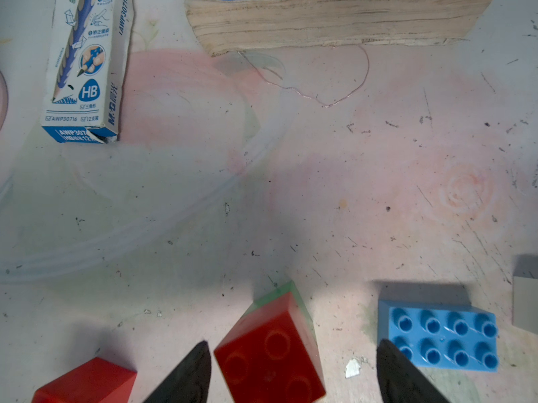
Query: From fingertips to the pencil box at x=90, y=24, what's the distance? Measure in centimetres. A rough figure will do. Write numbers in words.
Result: twenty-five centimetres
